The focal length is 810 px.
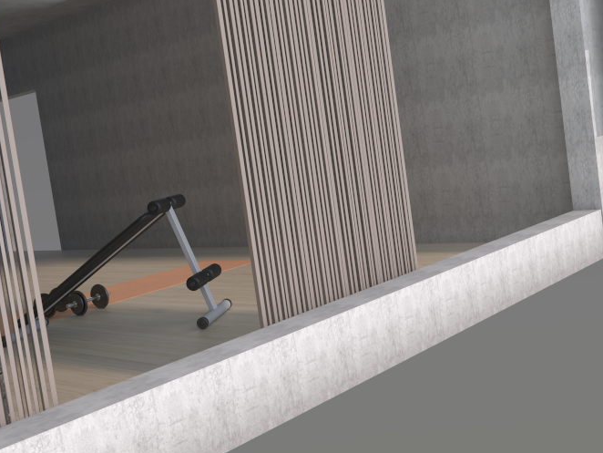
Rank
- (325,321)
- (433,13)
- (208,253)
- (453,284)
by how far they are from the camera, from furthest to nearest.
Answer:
(208,253)
(433,13)
(453,284)
(325,321)

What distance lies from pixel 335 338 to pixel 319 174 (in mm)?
729

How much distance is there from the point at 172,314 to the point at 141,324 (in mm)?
260

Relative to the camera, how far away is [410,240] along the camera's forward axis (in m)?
4.00

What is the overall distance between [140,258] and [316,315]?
525cm

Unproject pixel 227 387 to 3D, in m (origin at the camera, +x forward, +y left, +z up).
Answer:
(2.80, 0.26, -0.56)

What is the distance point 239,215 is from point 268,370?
16.7 feet

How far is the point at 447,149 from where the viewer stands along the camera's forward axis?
6265mm

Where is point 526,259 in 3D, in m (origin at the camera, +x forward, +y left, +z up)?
(4.45, -1.24, -0.18)

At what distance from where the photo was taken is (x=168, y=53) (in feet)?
27.1

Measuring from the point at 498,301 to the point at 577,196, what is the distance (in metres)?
1.48

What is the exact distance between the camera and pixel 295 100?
3.41 m

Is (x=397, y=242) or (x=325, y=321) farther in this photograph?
(x=397, y=242)

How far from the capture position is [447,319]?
12.6ft

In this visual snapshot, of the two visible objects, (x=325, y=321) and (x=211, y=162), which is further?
(x=211, y=162)

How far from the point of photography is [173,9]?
8.09 meters

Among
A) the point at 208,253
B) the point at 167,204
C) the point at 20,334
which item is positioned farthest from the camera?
the point at 208,253

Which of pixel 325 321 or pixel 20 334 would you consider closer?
pixel 325 321

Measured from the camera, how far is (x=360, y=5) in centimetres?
377

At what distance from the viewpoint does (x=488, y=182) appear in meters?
6.08

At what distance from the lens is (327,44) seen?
3.59m

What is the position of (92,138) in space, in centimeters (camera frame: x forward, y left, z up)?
(942, 245, 103)

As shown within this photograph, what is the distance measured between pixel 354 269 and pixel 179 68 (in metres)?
5.09
